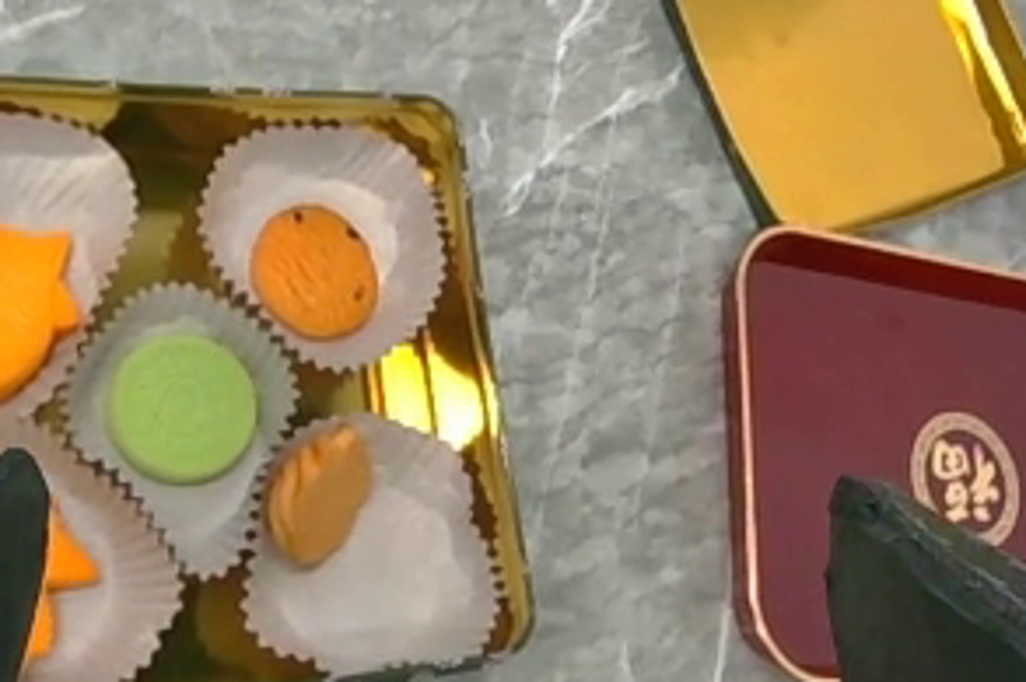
Input: The gripper's maximum opening is 7.3 centimeters. Is the orange swirl cookie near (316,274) too wide to go between the fingers? Yes or no?
Output: No
Input: what sideways direction should the orange swirl cookie move in to be centred in the image horizontally?
Output: Right
